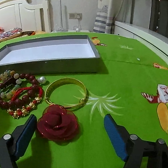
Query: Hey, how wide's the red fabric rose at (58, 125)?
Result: around 4.1 centimetres
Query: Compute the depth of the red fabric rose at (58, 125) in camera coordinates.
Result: around 10.1 centimetres
